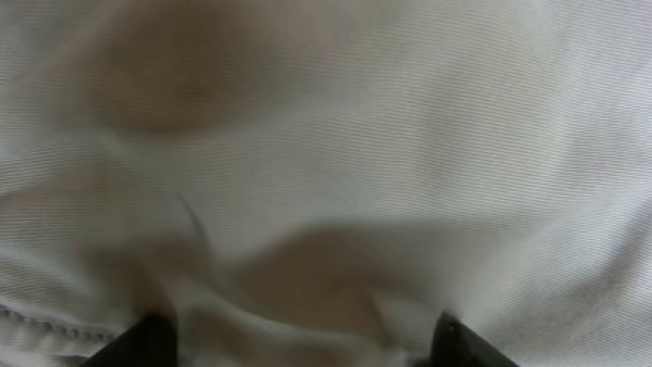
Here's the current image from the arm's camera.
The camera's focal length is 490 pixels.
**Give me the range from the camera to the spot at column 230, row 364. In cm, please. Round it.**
It's about 10 cm away.

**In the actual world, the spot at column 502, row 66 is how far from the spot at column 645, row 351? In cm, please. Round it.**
It comes to 7 cm.

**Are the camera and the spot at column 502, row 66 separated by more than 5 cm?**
yes

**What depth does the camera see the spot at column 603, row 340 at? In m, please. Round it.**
Roughly 0.11 m.

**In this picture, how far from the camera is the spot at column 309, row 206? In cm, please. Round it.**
Looks like 9 cm.

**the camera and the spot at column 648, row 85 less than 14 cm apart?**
yes

